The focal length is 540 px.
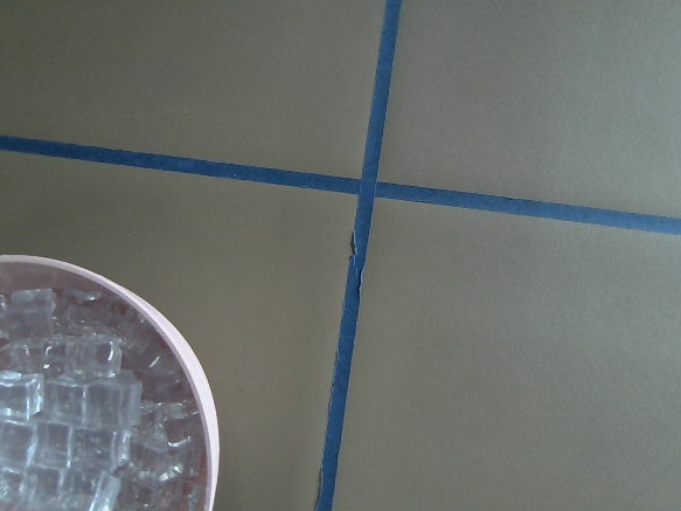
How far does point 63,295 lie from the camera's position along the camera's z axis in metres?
0.309

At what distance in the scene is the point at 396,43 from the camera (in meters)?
0.355

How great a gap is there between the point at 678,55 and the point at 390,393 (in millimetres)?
285

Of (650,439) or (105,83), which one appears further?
(105,83)

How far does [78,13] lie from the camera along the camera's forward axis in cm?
36.6

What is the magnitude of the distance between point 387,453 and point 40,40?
14.25 inches

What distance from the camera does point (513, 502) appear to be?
1.118ft

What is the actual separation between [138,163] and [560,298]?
289mm

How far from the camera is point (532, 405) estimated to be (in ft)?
1.125

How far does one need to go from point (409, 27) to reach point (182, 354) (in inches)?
9.90

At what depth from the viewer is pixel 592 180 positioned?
34.7 centimetres

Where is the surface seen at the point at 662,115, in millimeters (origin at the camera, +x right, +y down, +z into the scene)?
(206, -90, 346)

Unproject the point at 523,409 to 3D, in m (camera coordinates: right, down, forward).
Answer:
(0.116, 0.097, 0.343)

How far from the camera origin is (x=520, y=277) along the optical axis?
0.346 meters

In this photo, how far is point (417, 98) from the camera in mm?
353

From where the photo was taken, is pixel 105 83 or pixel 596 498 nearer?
pixel 596 498

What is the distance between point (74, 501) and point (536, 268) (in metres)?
0.302

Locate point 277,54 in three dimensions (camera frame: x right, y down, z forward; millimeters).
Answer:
(-42, -134, 359)

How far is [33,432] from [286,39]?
0.927 ft

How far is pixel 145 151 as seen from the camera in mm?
360
